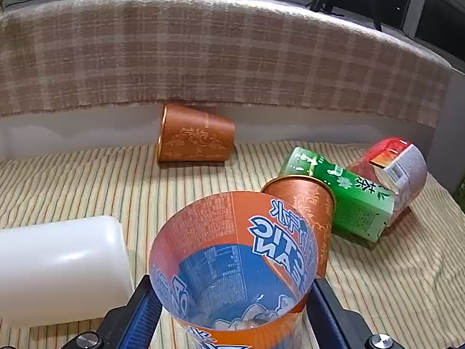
[request] To shift a digital zoom from framing the large white cup at (x=67, y=271) to framing the brown patterned paper cup at (x=189, y=134), which horizontal direction must the view pan in the image, right or left?
[reply] Right.
[request] Told to pick the object farther left in the photo, which should the robot choose: the brown patterned paper cup at (x=189, y=134) or the large white cup at (x=67, y=271)?
[reply] The large white cup.
